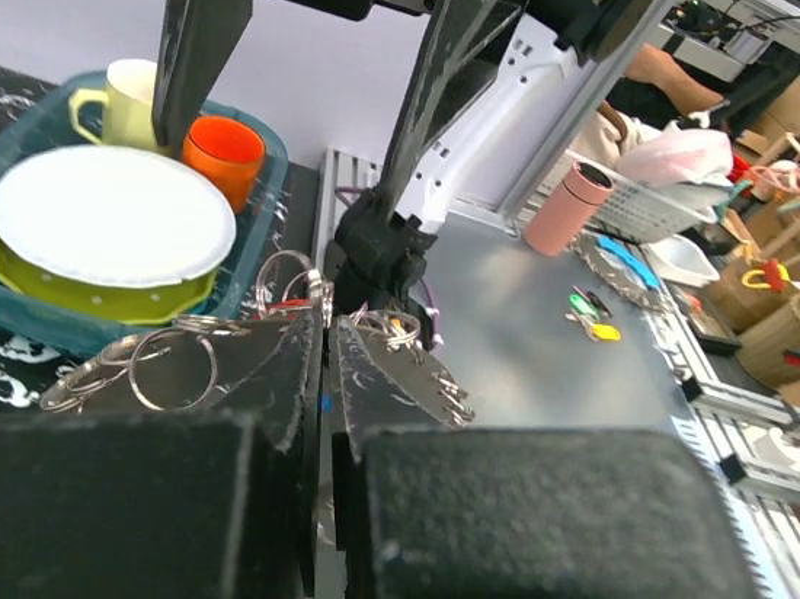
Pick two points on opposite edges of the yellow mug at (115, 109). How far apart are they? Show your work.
Physical size ≈ 8.2 cm
Endpoints: (109, 64), (120, 145)
Apparent size = √((120 − 109)² + (145 − 64)²) = 82 px
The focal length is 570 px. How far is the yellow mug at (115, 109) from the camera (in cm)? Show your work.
Distance from the camera = focal length × physical size / apparent size = 570 × 8.2 / 82 = 57.0 cm
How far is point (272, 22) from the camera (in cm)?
72.8
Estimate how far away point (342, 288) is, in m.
0.576
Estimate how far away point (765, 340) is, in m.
2.388
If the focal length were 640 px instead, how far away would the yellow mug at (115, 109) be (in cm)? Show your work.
Distance from the camera = focal length × physical size / apparent size = 640 × 8.2 / 82 = 64.0 cm
